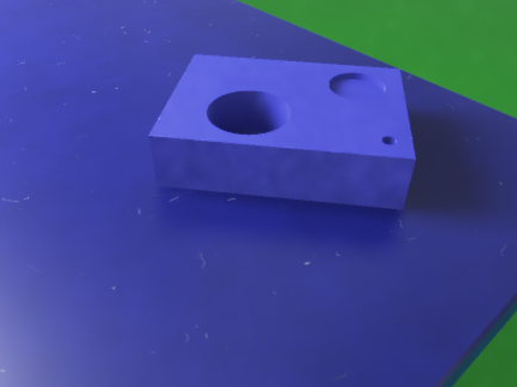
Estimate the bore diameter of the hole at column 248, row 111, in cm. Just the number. 5.2
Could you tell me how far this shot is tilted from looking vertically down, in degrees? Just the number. 49
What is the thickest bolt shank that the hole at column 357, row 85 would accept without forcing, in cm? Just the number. 3.8
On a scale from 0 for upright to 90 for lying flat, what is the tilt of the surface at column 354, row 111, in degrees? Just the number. 90
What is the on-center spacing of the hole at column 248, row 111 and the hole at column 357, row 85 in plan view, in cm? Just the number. 7.9
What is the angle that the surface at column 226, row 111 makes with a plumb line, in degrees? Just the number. 0
